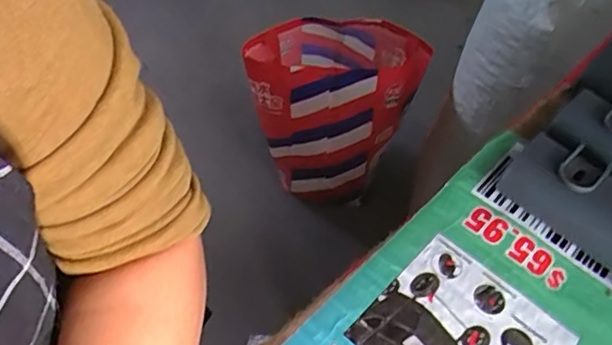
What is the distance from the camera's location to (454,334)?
1.079 ft

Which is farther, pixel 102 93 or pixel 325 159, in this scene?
pixel 325 159

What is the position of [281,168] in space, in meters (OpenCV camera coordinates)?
(-0.057, -0.008, 1.252)

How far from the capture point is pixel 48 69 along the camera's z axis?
7.97 inches

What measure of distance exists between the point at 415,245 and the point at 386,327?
6.5 centimetres

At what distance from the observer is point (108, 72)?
23.2 cm

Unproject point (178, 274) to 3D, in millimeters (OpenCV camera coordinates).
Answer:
(-63, 50, 270)

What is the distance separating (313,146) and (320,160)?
0.034 meters

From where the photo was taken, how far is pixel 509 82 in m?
0.897

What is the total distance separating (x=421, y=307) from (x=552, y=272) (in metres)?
0.094

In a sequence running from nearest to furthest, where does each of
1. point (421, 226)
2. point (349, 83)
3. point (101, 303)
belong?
point (101, 303) < point (421, 226) < point (349, 83)

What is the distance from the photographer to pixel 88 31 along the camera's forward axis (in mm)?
224

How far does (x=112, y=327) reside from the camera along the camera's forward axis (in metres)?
0.246

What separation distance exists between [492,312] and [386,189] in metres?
0.893

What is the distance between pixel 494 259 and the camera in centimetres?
36.1

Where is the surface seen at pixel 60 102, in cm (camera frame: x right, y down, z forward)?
(-9.5, -2.7, 21.2)

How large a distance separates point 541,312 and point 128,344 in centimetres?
24.5

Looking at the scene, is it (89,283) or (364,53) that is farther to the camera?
(364,53)

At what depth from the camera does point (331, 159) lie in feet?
3.827

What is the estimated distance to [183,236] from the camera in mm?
275

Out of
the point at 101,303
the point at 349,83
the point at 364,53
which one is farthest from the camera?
the point at 364,53

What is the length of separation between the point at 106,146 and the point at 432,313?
216 millimetres

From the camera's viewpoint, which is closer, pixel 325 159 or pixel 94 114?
pixel 94 114
